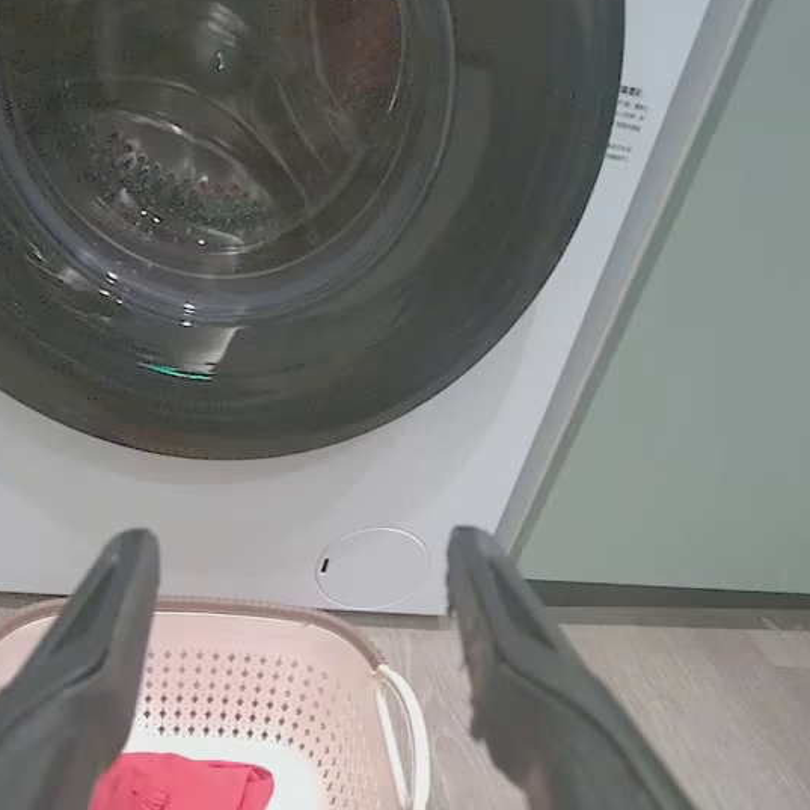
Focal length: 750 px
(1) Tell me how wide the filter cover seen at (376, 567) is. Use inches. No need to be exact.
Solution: About 4 inches
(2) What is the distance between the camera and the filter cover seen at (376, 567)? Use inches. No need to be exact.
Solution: About 28 inches
